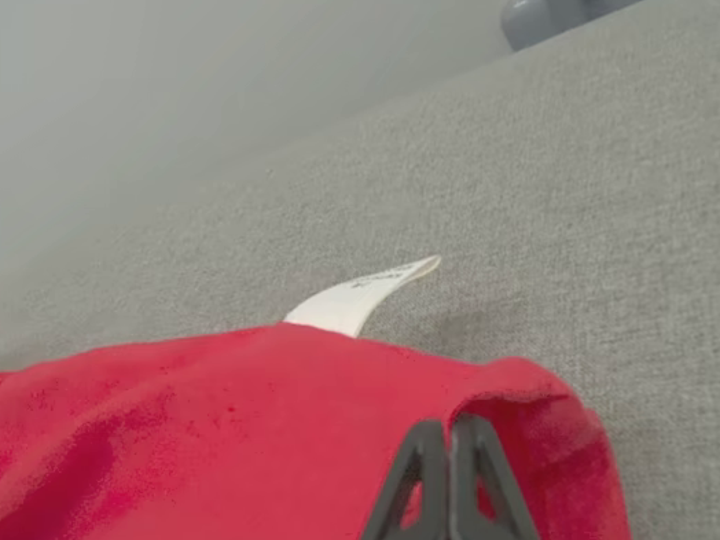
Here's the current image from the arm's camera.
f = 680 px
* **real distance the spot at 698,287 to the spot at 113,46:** 23.5 inches
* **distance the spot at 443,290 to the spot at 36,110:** 23.9 inches
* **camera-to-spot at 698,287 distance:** 6.5 inches
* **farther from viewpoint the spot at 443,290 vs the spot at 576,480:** The spot at 443,290
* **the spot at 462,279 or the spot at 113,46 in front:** The spot at 462,279
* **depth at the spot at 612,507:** 5.2 inches
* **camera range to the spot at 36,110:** 27.9 inches
